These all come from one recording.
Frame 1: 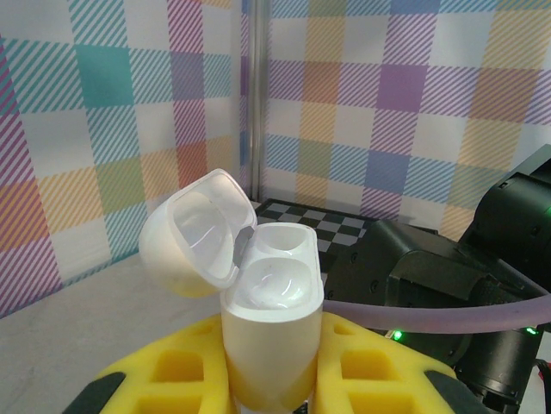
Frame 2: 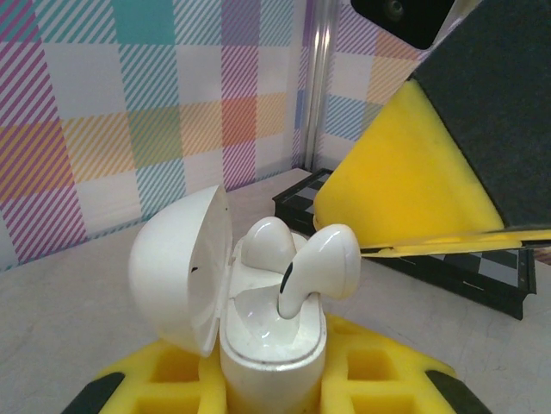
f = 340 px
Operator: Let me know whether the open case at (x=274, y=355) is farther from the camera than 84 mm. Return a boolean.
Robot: False
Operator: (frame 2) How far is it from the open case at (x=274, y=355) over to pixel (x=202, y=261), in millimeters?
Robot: 21
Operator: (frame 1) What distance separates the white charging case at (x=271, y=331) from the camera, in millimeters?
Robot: 60
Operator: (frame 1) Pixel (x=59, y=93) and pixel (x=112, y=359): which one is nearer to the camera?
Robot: pixel (x=112, y=359)
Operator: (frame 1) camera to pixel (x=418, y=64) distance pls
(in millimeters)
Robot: 650
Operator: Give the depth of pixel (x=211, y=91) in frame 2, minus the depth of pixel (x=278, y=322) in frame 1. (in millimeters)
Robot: 519
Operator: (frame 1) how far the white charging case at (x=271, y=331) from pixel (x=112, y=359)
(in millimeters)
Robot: 411
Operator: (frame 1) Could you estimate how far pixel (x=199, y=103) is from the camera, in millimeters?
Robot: 706
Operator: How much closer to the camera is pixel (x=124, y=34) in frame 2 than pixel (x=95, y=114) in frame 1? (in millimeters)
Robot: 77
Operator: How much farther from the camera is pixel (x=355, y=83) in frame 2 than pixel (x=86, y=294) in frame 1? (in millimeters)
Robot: 213
